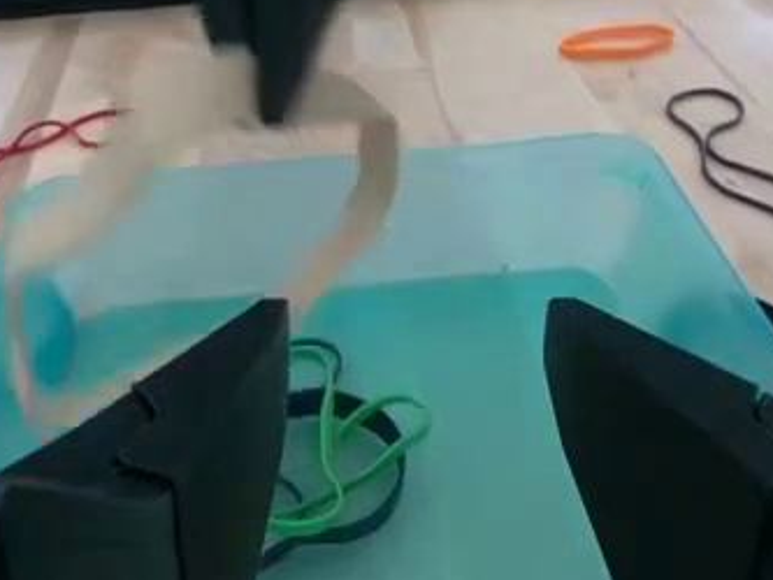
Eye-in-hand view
Input: distance gripper fingertips→the teal bin @ x=537, y=219? Give it in meters.
Output: 0.229 m
